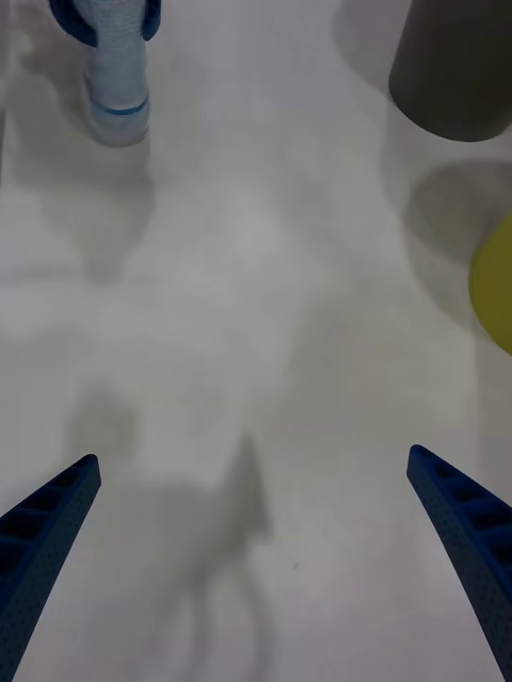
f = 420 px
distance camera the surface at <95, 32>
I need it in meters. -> 0.326
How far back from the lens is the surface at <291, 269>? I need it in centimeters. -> 39.7
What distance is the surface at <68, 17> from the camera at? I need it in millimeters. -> 325
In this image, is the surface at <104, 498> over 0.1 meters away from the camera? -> yes
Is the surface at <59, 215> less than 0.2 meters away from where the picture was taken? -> no
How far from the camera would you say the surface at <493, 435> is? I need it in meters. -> 0.361
